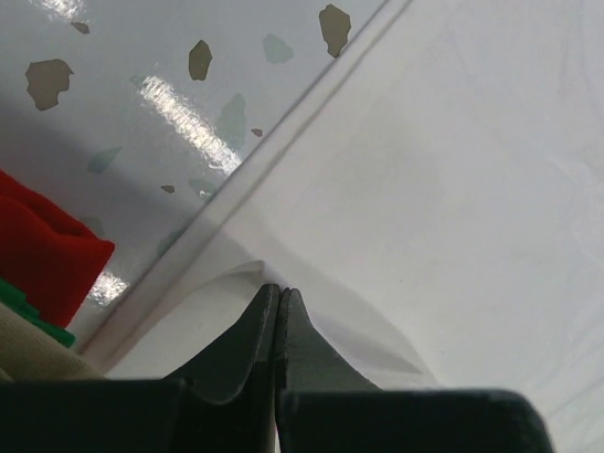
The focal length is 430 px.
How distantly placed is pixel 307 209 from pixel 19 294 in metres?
0.116

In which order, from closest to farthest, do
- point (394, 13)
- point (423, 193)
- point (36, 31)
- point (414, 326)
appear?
point (36, 31) → point (394, 13) → point (423, 193) → point (414, 326)

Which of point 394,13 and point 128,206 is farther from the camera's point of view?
point 394,13

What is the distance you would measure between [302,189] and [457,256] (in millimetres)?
119

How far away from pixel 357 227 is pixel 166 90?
0.358 ft

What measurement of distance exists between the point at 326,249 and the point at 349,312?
1.67 inches

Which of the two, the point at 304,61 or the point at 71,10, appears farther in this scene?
the point at 304,61

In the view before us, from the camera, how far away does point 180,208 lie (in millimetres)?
171

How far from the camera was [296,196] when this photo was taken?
0.634ft

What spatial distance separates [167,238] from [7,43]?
0.082 metres

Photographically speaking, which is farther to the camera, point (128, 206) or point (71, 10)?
point (128, 206)

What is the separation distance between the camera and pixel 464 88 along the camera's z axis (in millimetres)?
218

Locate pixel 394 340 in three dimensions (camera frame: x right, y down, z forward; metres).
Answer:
(0.055, 0.068, 0.256)

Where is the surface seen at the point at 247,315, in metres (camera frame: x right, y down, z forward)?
(-0.014, 0.023, 0.113)

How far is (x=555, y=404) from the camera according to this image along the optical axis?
1.283 feet

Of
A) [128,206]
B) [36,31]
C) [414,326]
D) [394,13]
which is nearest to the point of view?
[36,31]

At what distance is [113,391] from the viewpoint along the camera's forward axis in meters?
0.033

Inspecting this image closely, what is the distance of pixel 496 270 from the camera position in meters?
0.281

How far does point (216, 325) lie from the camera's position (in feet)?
0.640

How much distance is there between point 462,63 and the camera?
212 mm

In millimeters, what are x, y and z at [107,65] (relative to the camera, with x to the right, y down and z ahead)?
(-65, -54, 143)

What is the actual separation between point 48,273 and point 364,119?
14.0cm

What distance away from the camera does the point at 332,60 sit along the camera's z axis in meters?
0.180
